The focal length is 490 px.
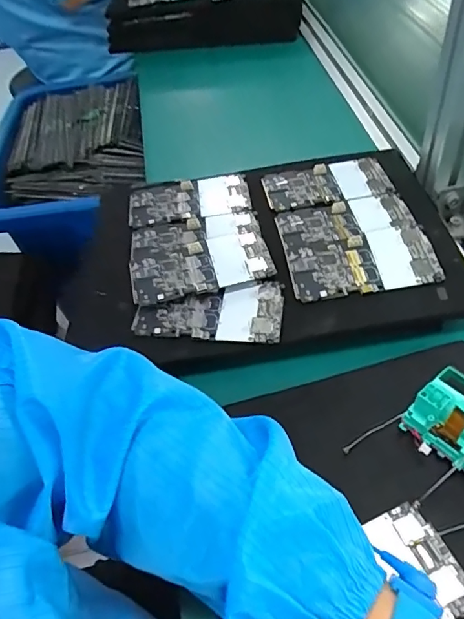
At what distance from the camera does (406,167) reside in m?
0.55

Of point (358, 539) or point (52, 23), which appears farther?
point (52, 23)

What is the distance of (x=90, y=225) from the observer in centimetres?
72.5

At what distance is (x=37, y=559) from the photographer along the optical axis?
0.24 m

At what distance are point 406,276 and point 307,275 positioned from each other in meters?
0.09

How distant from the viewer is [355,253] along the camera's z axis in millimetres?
456

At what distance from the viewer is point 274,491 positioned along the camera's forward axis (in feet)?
0.87

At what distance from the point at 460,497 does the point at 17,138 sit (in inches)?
35.95

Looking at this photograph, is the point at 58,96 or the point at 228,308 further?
the point at 58,96

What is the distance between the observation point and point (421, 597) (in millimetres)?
252

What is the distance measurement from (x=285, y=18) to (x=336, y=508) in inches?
33.13

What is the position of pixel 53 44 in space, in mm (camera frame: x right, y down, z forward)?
(-407, -606, 1127)

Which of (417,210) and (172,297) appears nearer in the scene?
(172,297)

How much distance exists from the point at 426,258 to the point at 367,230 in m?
0.06

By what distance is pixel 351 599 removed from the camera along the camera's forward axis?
24.0 cm

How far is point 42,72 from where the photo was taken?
1313 millimetres

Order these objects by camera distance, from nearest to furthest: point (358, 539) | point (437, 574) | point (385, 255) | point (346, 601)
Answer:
point (346, 601)
point (358, 539)
point (437, 574)
point (385, 255)

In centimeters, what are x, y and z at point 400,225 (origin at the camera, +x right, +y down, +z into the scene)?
(16.5, -8.2, 48.0)

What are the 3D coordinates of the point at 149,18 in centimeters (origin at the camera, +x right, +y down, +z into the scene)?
(-13.9, -49.2, 83.2)

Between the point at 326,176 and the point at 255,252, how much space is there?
0.15 m

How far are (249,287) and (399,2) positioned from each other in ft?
8.34

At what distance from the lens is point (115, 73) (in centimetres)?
117.4

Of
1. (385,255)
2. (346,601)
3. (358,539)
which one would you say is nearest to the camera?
(346,601)
